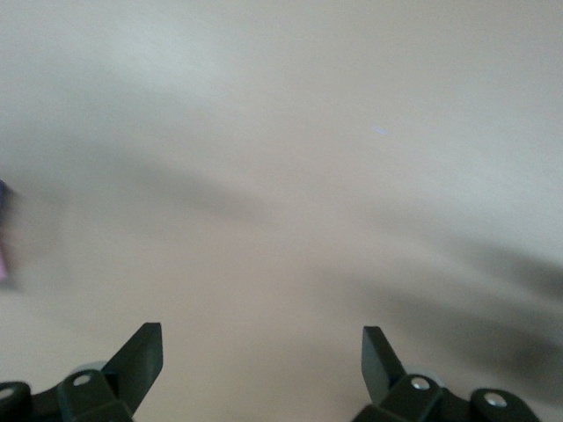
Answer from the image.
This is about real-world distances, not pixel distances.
distance point (294,281) to point (303,214):
7.8cm
range point (453,19) to point (332,365):
38.1cm
point (303,214) z distance from camera:
36.5cm
point (315,256) depth (from camera):
37.3cm
line length point (315,256) to point (52,73):
34.3cm
proximity winner point (453,19) vs point (52,73):
Point (453,19)
point (16,300) distance from lens:
42.6cm
depth reading for point (332,365):
39.9cm
